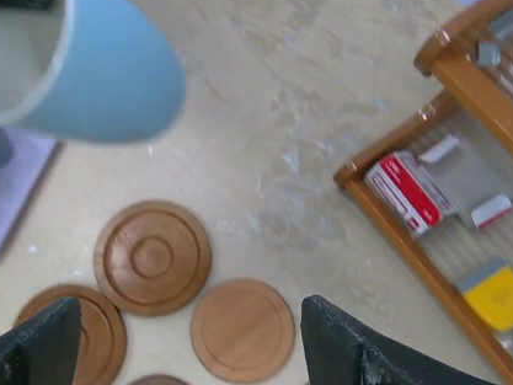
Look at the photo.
If the light-blue cup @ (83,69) slid straight toward the gripper, which way would it move across this image, left or right? -> right
From the camera's perspective, should a hand pushing the light-blue cup sideways away from the gripper start on its right or left side? -> right
